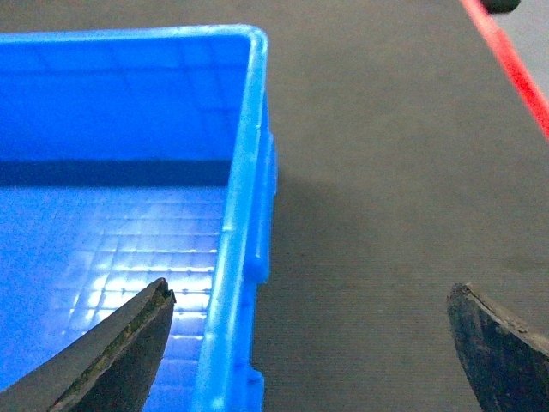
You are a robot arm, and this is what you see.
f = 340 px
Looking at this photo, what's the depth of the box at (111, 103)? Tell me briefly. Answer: About 0.353 m.
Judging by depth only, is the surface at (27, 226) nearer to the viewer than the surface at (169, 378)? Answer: no
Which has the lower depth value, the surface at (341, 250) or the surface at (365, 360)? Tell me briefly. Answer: Closer: the surface at (365, 360)
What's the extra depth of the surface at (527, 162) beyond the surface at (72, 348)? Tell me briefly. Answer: 0.360 m.
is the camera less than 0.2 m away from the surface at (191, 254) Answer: no
